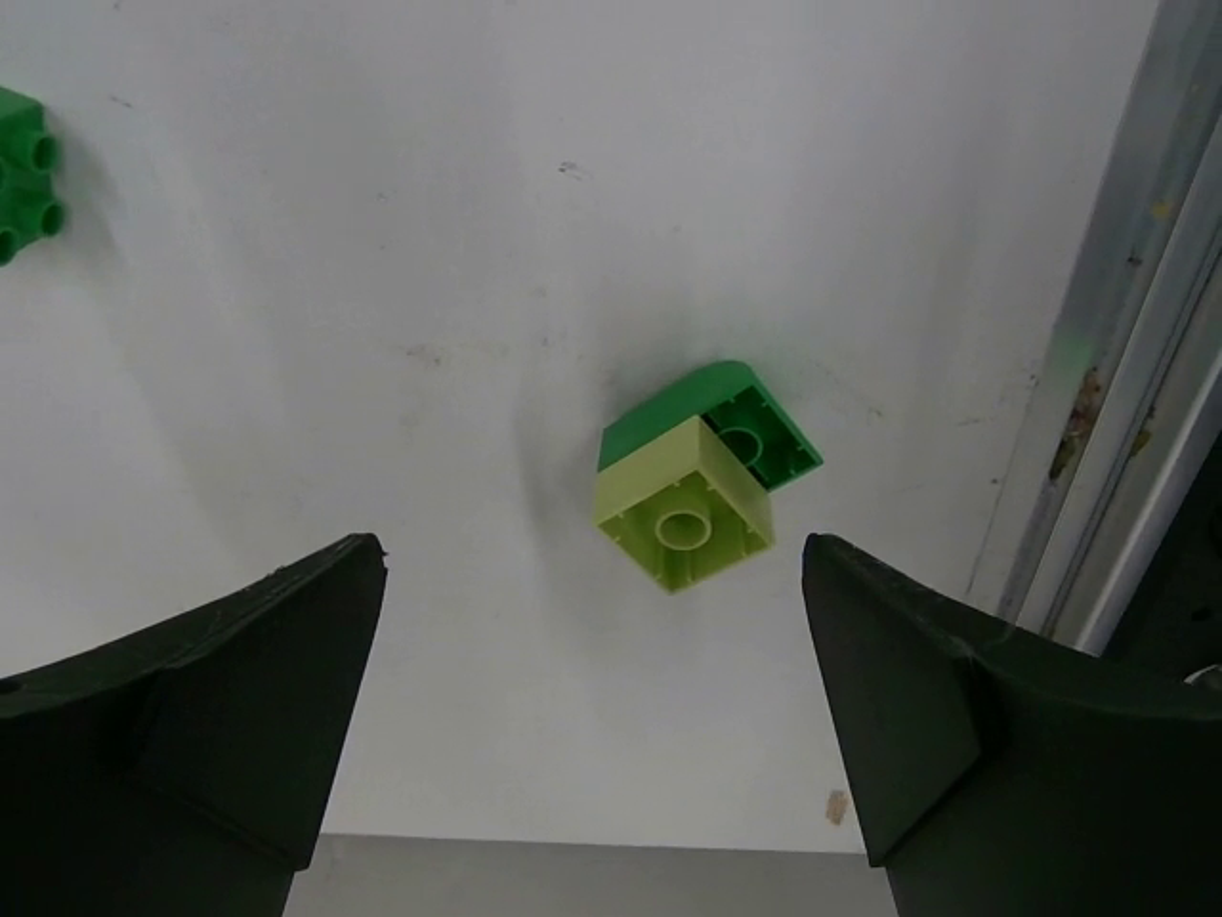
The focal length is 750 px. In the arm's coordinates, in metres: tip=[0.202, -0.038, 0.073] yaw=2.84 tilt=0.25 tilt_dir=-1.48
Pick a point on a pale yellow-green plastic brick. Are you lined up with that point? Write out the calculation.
Pale yellow-green plastic brick: at (680, 505)
Going straight down, the gripper lands at: (618, 383)
Gap right in the image ~ 0.018 m
Gap up in the image ~ -0.005 m
Image right, in the arm's axes = (cos(yaw), sin(yaw)) = (cos(2.84), sin(2.84)) = (-0.955, 0.297)
Image up, in the arm's axes = (-sin(yaw), cos(yaw)) = (-0.297, -0.955)
Move = gap right * image right + gap up * image up = 0.018 * (-0.955, 0.297) + (-0.005) * (-0.297, -0.955) = (-0.016, 0.010) m
New position = tip + move = (0.202, -0.038) + (-0.016, 0.010) = (0.186, -0.028) m
Length of the move = sqrt((-0.016)**2 + 0.010**2) = 0.019 m
Lined up (within 0.02 m)? 0.019 < 0.02, so yes
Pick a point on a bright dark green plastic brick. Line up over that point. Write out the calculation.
Bright dark green plastic brick: at (31, 214)
Going straight down, the gripper lands at: (618, 383)
Gap right in the image ~ -0.131 m
Gap up in the image ~ 0.049 m
Image right, in the arm's axes = (cos(yaw), sin(yaw)) = (cos(2.84), sin(2.84)) = (-0.955, 0.297)
Image up, in the arm's axes = (-sin(yaw), cos(yaw)) = (-0.297, -0.955)
Move = gap right * image right + gap up * image up = -0.131 * (-0.955, 0.297) + 0.049 * (-0.297, -0.955) = (0.111, -0.086) m
New position = tip + move = (0.202, -0.038) + (0.111, -0.086) = (0.313, -0.124) m
Length of the move = sqrt(0.111**2 + (-0.086)**2) = 0.140 m
Lined up to begin with (within 0.02 m)? 0.140 >= 0.02, so no
